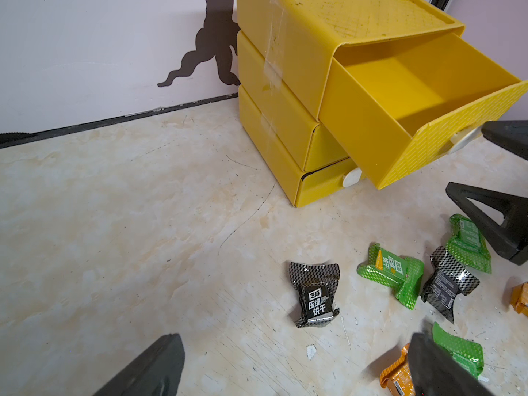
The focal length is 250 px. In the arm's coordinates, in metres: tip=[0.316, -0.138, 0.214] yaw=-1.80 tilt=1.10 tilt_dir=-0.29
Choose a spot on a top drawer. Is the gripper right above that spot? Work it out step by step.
Top drawer: pixel (358, 129)
Spot straight below the gripper: (266, 381)
Gap right in the picture ≈ 0.061 m
Gap up in the picture ≈ 0.158 m
Picture right, in the arm's axes = (cos(yaw), sin(yaw)) = (cos(-1.80), sin(-1.80)) = (-0.227, -0.974)
Picture up, in the arm's axes = (-sin(yaw), cos(yaw)) = (0.974, -0.227)
Move = gap right * picture right + gap up * picture up = 0.061 * (-0.227, -0.974) + 0.158 * (0.974, -0.227) = (0.140, -0.095) m
Goal = tip + move = (0.316, -0.138) + (0.140, -0.095) = (0.456, -0.233) m
Length of the move = sqrt(0.140^2 + (-0.095)^2) = 0.169 m
Lined up (within 0.02 m)? 0.169 >= 0.02, so no
